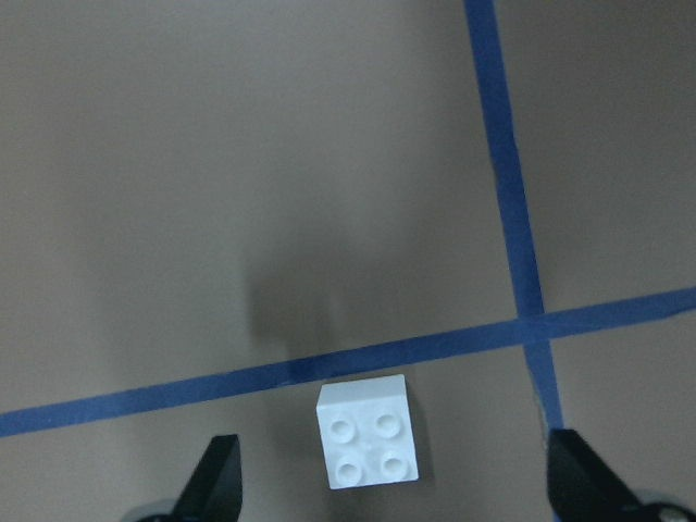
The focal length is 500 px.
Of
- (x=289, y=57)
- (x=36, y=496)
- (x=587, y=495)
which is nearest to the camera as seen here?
(x=587, y=495)

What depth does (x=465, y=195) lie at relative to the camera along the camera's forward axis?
0.180 m

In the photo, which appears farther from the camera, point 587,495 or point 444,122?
point 444,122

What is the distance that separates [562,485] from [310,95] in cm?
14.5

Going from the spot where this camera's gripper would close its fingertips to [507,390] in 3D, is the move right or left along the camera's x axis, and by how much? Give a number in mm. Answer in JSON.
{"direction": "right", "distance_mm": 46}

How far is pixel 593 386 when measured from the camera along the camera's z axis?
18.6 centimetres

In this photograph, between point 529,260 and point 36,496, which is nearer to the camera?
point 529,260

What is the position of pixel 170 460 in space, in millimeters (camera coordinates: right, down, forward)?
(-71, 77, 198)

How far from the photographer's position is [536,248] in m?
0.181

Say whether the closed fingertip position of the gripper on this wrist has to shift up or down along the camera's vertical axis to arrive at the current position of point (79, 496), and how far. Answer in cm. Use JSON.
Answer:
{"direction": "down", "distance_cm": 3.6}

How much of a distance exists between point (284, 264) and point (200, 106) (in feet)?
0.211

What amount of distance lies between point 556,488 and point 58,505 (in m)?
0.189

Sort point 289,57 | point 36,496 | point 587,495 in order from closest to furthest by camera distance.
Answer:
1. point 587,495
2. point 289,57
3. point 36,496

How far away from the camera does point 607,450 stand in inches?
7.45

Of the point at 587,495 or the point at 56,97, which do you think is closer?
the point at 587,495

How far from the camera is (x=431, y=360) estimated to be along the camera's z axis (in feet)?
0.616

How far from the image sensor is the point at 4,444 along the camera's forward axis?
20.0cm

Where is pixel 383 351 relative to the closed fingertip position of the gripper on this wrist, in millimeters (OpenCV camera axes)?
(0, -24, 28)

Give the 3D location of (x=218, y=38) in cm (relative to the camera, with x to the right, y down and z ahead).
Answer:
(-4.7, -7.9, 17.7)

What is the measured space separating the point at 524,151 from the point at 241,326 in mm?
121

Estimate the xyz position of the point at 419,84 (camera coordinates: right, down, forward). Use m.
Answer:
(0.024, -0.063, 0.176)

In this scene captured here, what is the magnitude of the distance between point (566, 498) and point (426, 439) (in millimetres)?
65

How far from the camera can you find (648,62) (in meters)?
0.172

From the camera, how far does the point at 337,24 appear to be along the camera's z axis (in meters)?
0.175

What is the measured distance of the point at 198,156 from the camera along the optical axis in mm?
183

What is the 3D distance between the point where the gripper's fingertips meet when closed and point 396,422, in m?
0.012

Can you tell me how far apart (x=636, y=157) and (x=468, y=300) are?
0.252ft
